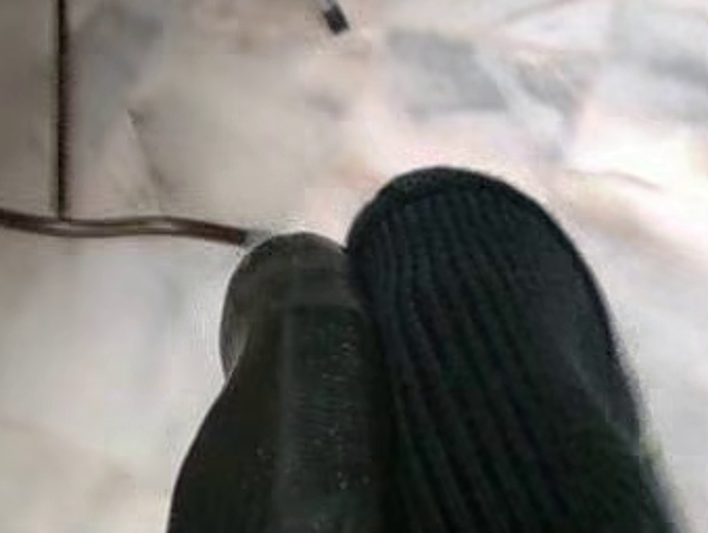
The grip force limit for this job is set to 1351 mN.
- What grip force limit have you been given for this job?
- My grip force limit is 1351 mN.
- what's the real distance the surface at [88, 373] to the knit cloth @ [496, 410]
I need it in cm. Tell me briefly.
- Roughly 90.4 centimeters.
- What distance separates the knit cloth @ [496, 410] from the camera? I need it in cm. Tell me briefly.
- About 6.2 centimeters from the camera.
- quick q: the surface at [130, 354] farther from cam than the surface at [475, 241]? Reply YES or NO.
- YES
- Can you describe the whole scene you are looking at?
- Two dark, rounded shapes sit side by side in the foreground, the right one ribbed and the left one smoother. Behind them is a pale, marbled surface with soft grey and pinkish patches. Thin brown lines or rods meet on the left, and a small dark-tipped item shows at the top edge.
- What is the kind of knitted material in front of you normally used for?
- Making warm clothing
